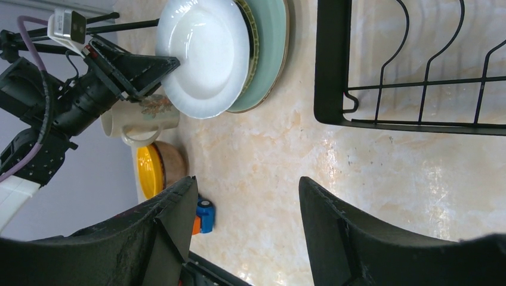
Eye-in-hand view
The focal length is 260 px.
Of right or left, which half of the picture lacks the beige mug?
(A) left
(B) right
(B) right
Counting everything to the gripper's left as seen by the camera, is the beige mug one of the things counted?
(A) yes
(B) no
(A) yes
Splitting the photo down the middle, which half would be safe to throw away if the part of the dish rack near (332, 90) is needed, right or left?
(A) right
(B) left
(B) left
